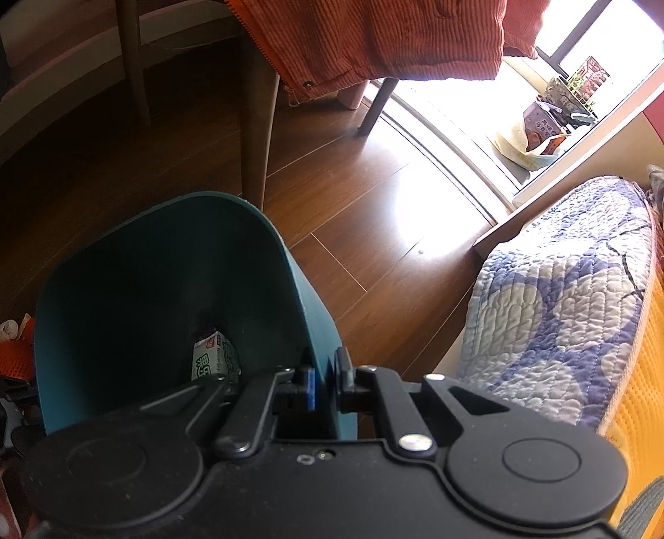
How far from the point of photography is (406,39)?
0.373 feet

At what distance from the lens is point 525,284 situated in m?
0.16

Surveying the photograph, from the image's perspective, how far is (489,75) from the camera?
108 mm

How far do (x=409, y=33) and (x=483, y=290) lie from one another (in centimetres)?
16.8

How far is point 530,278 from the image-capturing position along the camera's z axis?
0.16 m

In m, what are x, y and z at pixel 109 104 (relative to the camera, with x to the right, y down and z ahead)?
(-0.523, -0.446, 0.515)

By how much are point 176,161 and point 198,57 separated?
16.30 inches

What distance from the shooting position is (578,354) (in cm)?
9.9

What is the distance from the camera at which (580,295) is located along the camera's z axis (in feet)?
0.39

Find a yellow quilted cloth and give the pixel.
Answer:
[639,365]

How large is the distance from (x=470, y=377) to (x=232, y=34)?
1031 millimetres

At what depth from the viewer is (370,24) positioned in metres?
0.11

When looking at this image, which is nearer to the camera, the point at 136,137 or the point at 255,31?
the point at 255,31

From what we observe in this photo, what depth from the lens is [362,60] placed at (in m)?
0.14

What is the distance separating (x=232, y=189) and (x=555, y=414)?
54.7cm

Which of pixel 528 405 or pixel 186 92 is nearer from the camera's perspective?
pixel 528 405

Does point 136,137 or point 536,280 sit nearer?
point 536,280

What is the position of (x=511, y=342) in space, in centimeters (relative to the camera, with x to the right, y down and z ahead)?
(10.9, 3.3, 14.7)
